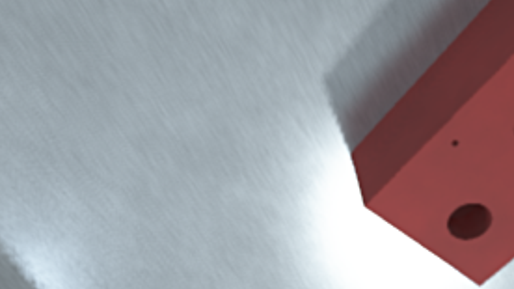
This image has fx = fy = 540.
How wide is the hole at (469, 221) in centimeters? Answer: 2.6 cm
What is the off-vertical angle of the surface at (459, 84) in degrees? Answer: 0 deg
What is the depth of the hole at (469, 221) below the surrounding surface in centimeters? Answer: 2.5 cm
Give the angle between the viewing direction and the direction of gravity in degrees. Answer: 26 deg
